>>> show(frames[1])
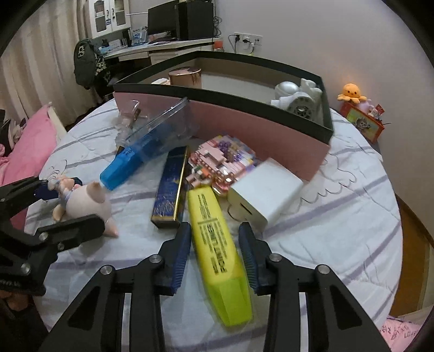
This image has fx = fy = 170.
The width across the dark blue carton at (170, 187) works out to two centimetres.
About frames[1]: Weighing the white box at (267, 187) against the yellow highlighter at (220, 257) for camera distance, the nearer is the yellow highlighter.
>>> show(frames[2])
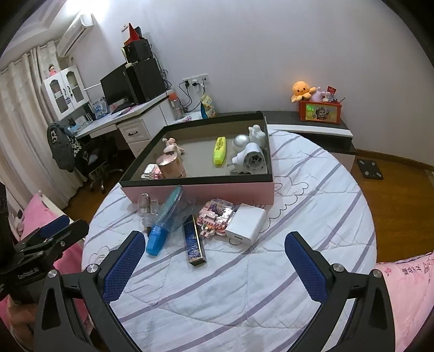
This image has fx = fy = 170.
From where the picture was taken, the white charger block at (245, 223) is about twenty-one centimetres away.
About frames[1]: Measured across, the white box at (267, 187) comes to four centimetres.
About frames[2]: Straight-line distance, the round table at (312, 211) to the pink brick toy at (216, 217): fourteen centimetres.
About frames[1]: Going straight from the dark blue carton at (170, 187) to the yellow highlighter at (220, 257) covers seven centimetres.
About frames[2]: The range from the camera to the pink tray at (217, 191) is twenty-five centimetres.
